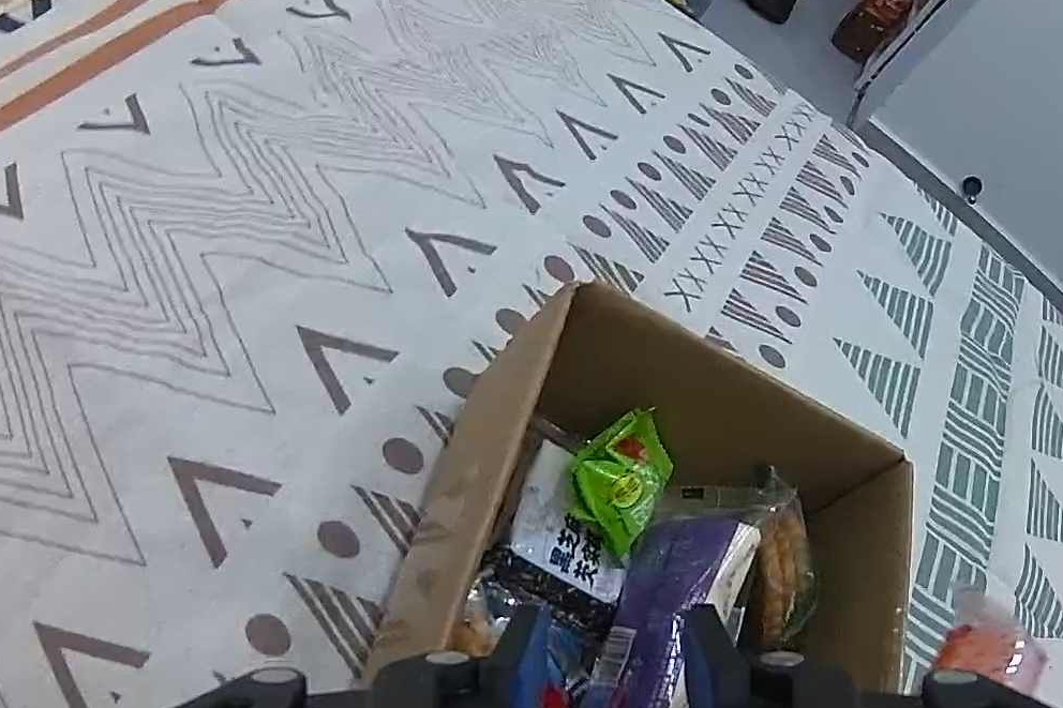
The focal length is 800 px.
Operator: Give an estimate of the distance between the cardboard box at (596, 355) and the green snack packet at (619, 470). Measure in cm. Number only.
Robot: 4.3
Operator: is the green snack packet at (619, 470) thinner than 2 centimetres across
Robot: no
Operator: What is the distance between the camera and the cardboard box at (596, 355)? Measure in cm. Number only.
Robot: 28.8
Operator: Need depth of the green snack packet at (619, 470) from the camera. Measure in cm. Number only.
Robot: 28.1
